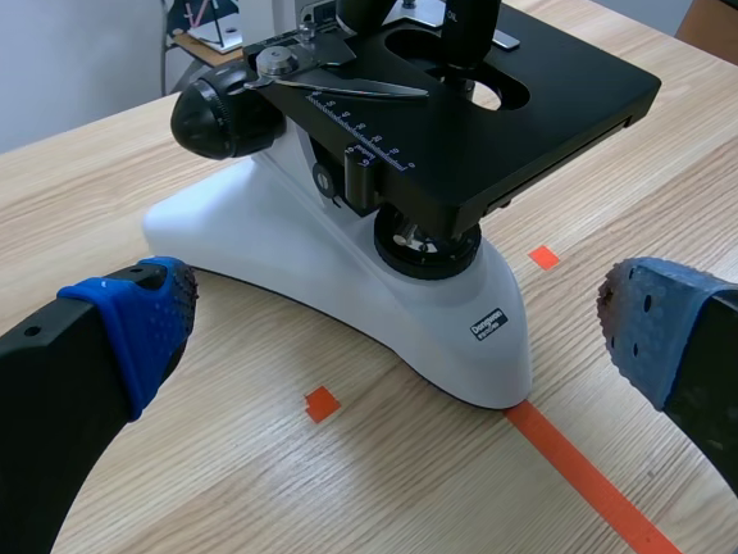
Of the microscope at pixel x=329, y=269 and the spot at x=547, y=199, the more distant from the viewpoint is the spot at x=547, y=199.
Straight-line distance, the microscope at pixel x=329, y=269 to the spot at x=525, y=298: 15.6 cm.
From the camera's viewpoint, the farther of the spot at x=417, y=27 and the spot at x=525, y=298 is the spot at x=525, y=298.
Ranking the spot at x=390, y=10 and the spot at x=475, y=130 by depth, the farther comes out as the spot at x=390, y=10.
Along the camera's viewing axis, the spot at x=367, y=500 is 28.5 cm out.
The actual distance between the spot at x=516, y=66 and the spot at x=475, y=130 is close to 5.4 cm.
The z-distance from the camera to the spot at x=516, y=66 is 23.1 cm.
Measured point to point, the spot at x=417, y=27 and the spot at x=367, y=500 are 25.5 cm apart.
